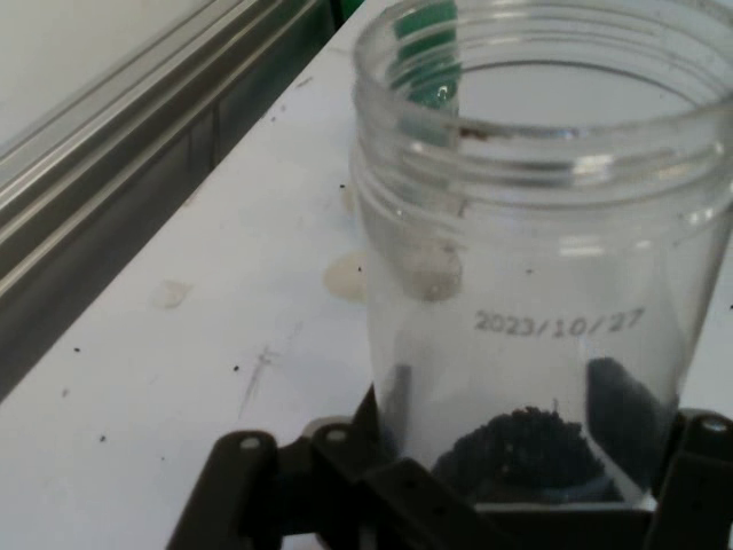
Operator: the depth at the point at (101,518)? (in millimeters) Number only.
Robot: 252
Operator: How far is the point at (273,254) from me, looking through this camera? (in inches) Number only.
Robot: 13.9
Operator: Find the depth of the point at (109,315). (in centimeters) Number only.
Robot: 33.3
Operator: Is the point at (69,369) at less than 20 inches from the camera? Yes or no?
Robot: yes
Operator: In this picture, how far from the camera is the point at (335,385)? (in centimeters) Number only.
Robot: 28.3
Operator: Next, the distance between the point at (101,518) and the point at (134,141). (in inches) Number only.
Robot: 14.8
